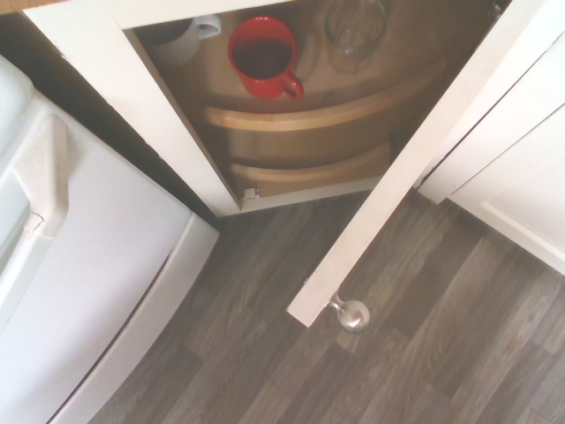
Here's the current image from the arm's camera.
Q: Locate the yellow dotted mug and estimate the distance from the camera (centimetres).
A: not found
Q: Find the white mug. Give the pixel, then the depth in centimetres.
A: column 181, row 38, 73.7 cm
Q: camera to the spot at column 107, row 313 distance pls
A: approximately 76.6 cm
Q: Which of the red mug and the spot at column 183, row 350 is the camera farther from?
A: the spot at column 183, row 350
